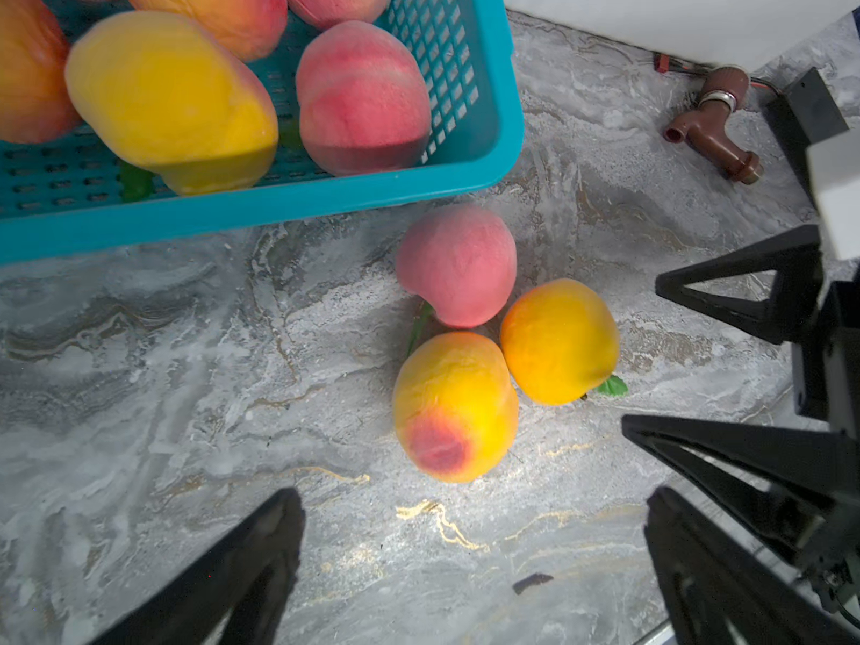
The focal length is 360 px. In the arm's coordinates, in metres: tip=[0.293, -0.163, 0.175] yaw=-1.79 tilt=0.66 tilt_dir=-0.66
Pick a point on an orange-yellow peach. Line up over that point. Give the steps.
Orange-yellow peach: at (455, 399)
Going straight down, the gripper lands at: (417, 430)
Offset right in the image ≈ 0.019 m
Offset up in the image ≈ 0.016 m
Image right, in the arm's axes = (cos(yaw), sin(yaw)) = (cos(-1.79), sin(-1.79)) = (-0.217, -0.976)
Image up, in the arm's axes = (-sin(yaw), cos(yaw)) = (0.976, -0.217)
Move = offset right × image right + offset up × image up = 0.019 × (-0.217, -0.976) + 0.016 × (0.976, -0.217) = (0.011, -0.022) m
New position = tip + move = (0.293, -0.163) + (0.011, -0.022) = (0.304, -0.185) m
Distance to move = √(0.011² + (-0.022)²) = 0.025 m
Lined up to begin with (within 0.02 m)? 0.025 ≥ 0.02, so no
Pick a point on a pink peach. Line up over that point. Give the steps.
Pink peach: at (365, 115)
Going straight down, the gripper lands at: (417, 430)
Offset right in the image ≈ -0.031 m
Offset up in the image ≈ 0.155 m
Image right, in the arm's axes = (cos(yaw), sin(yaw)) = (cos(-1.79), sin(-1.79)) = (-0.217, -0.976)
Image up, in the arm's axes = (-sin(yaw), cos(yaw)) = (0.976, -0.217)
Move = offset right × image right + offset up × image up = -0.031 × (-0.217, -0.976) + 0.155 × (0.976, -0.217) = (0.158, -0.003) m
New position = tip + move = (0.293, -0.163) + (0.158, -0.003) = (0.451, -0.166) m
Distance to move = √(0.158² + (-0.003)²) = 0.158 m
Lined up to begin with (within 0.02 m)? 0.158 ≥ 0.02, so no
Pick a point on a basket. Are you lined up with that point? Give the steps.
Basket: at (57, 224)
Going straight down, the gripper lands at: (417, 430)
Offset right in the image ≈ -0.128 m
Offset up in the image ≈ 0.079 m
Image right, in the arm's axes = (cos(yaw), sin(yaw)) = (cos(-1.79), sin(-1.79)) = (-0.217, -0.976)
Image up, in the arm's axes = (-sin(yaw), cos(yaw)) = (0.976, -0.217)
Move = offset right × image right + offset up × image up = -0.128 × (-0.217, -0.976) + 0.079 × (0.976, -0.217) = (0.105, 0.108) m
New position = tip + move = (0.293, -0.163) + (0.105, 0.108) = (0.398, -0.055) m
Distance to move = √(0.105² + 0.108²) = 0.151 m
Lined up (within 0.02 m)? 0.151 ≥ 0.02, so no
